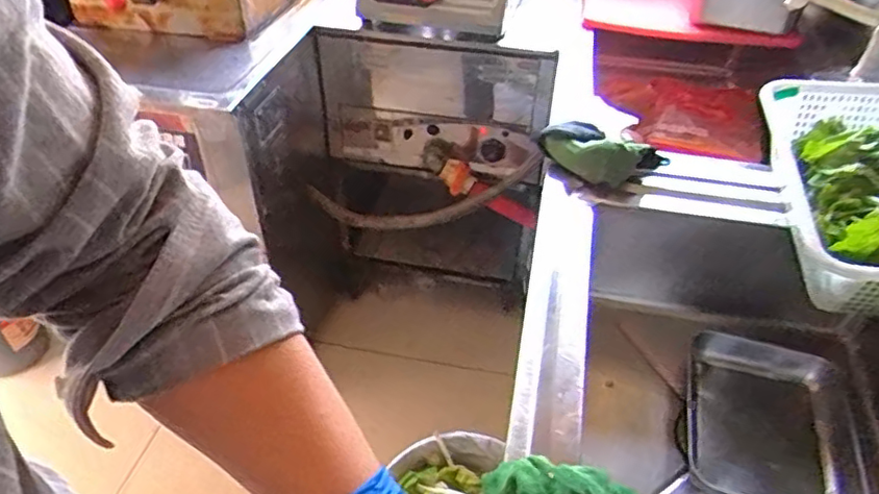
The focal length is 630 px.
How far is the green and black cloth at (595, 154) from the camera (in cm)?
93.7
